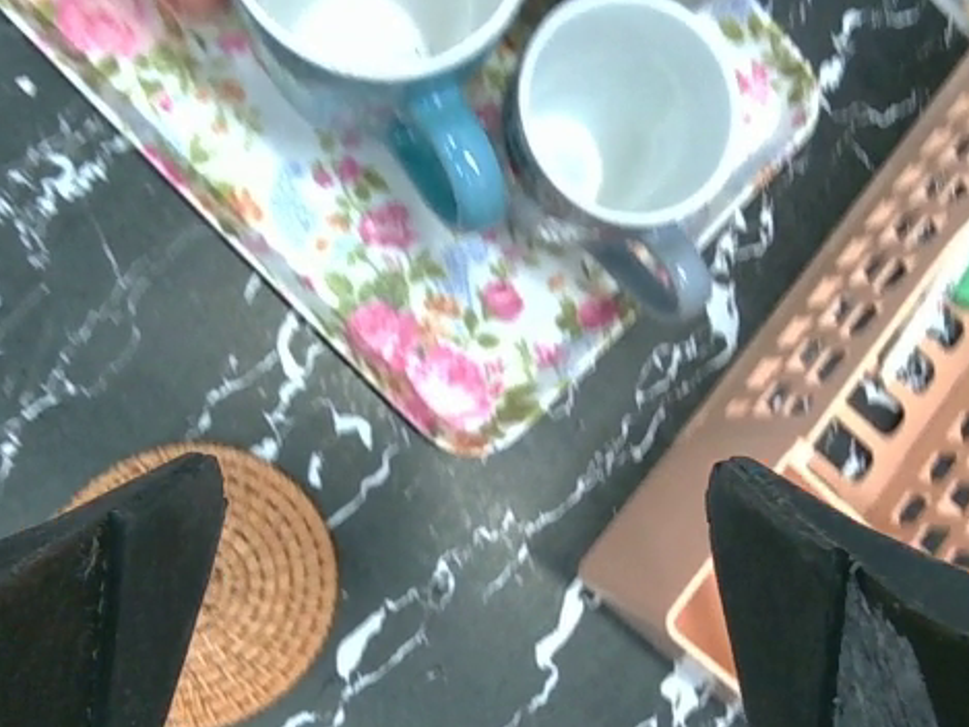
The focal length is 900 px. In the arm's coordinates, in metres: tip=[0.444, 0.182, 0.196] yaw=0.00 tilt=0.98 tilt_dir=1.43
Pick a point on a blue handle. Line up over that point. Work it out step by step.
Blue handle: at (459, 160)
Spot straight below the gripper: (376, 463)
Offset right in the picture: about 0.014 m
Offset up in the picture: about 0.082 m
Picture right, in the arm's axes = (cos(yaw), sin(yaw)) = (cos(0.00), sin(0.00)) = (1.000, 0.000)
Picture up, in the arm's axes = (-sin(yaw), cos(yaw)) = (0.000, 1.000)
Move = offset right * picture right + offset up * picture up = 0.014 * (1.000, 0.000) + 0.082 * (0.000, 1.000) = (0.014, 0.082) m
New position = tip + move = (0.444, 0.182) + (0.014, 0.082) = (0.458, 0.264) m
Length of the move = sqrt(0.014^2 + 0.082^2) = 0.083 m
Already lined up (within 0.02 m)? 0.083 >= 0.02, so no
